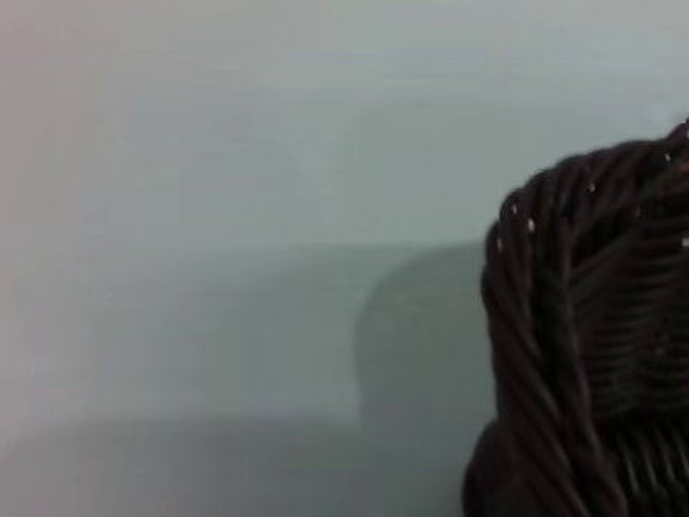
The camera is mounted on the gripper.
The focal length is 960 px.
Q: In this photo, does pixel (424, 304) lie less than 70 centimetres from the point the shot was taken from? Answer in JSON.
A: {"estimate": true}
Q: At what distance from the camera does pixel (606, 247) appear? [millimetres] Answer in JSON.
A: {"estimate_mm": 267}
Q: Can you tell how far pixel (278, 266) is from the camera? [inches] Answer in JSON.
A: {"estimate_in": 14.1}
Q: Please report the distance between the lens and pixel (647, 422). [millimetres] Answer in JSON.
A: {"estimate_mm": 348}
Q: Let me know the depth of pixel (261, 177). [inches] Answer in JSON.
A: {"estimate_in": 14.8}
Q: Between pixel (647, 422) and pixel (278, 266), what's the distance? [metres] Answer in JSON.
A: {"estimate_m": 0.147}
